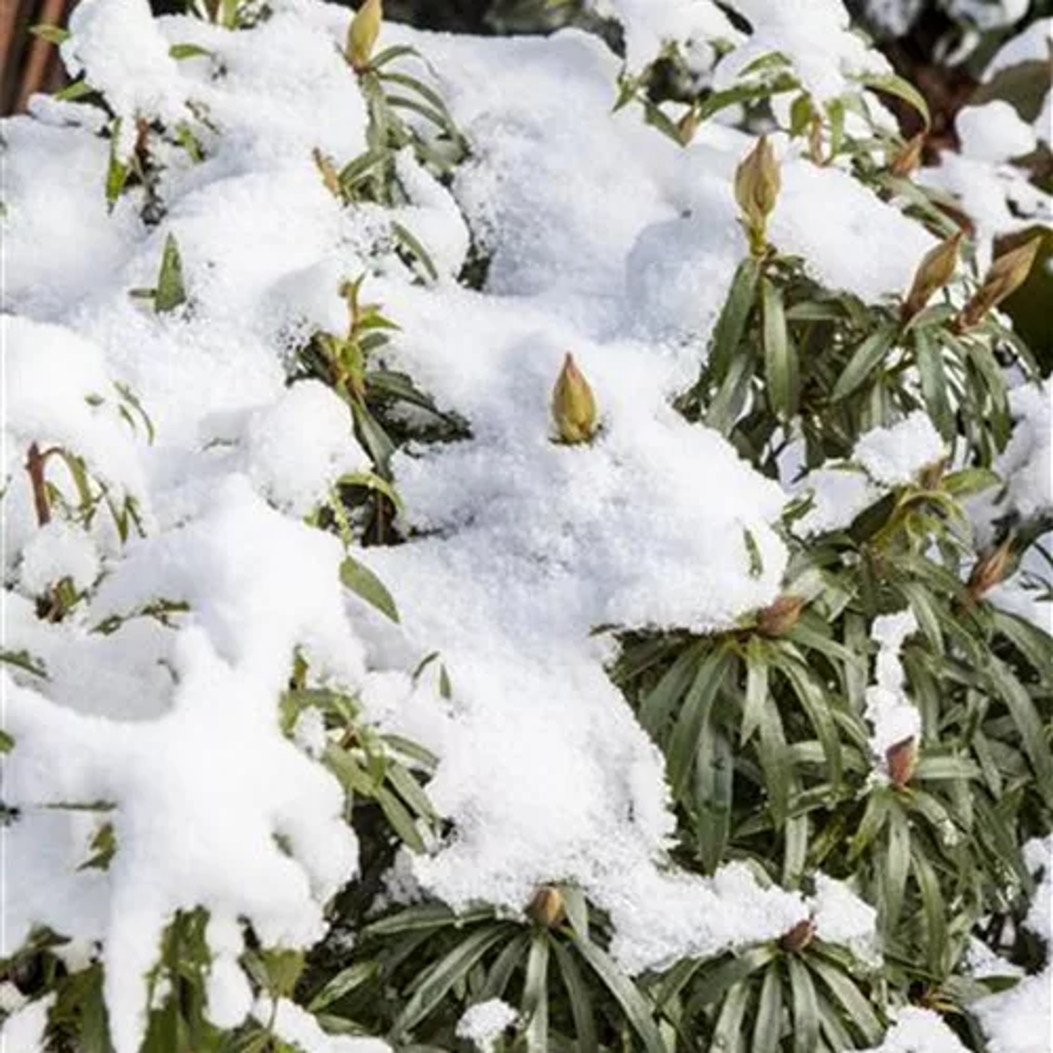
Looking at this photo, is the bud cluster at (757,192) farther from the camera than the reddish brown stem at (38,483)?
yes
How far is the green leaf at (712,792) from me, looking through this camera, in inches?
Looks like 48.3 in.
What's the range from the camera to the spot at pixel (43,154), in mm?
1451 mm.
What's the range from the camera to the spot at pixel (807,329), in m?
The depth is 1.378 m.
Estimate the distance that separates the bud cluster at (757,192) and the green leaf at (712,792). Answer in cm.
I'd say 29.2 cm.
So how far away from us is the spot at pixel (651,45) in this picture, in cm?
It's 144.6 cm away.
